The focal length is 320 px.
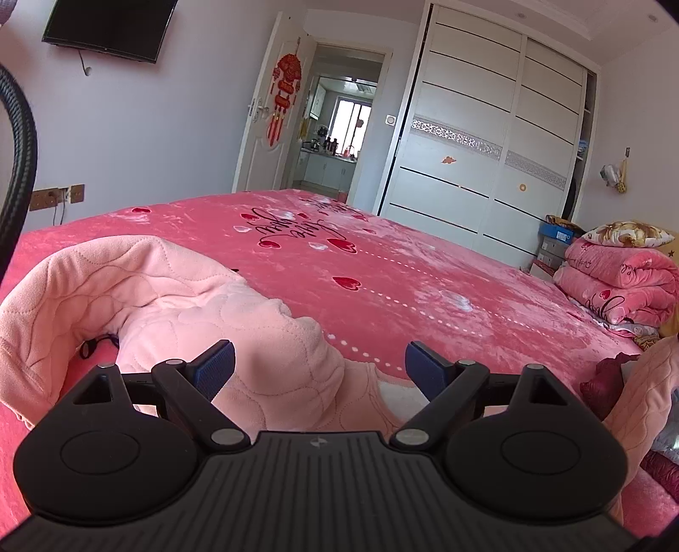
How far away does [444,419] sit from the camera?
0.214 ft

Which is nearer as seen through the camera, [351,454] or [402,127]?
[351,454]

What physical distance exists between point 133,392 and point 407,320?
0.379m

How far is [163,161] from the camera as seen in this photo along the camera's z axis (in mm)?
1571

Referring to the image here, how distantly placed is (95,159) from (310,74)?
2244 millimetres

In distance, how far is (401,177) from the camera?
2.181 meters

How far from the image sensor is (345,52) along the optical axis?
254.9 cm

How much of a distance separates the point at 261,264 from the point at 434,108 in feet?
6.850

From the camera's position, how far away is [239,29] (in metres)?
1.623

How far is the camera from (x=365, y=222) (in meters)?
1.099

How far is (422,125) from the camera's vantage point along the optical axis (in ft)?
6.659

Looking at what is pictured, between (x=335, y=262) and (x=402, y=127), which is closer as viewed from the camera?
(x=335, y=262)

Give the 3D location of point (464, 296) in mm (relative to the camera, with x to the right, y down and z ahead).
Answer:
(280, 51, 590)

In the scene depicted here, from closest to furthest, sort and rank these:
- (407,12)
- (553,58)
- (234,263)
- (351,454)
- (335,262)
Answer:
(351,454) < (234,263) < (335,262) < (553,58) < (407,12)

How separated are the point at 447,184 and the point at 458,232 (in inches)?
14.04

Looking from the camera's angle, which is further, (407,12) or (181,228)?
(407,12)

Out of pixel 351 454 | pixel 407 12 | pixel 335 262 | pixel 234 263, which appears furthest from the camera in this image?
pixel 407 12

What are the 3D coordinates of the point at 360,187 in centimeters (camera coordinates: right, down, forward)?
(28.0, -67.0, 247.8)

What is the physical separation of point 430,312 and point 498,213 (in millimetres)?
1995

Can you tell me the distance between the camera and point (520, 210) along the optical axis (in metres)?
1.997

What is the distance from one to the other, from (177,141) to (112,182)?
1.616ft

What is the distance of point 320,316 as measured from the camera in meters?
0.363

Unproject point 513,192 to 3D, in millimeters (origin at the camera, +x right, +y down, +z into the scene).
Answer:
(1386, -576, 1978)
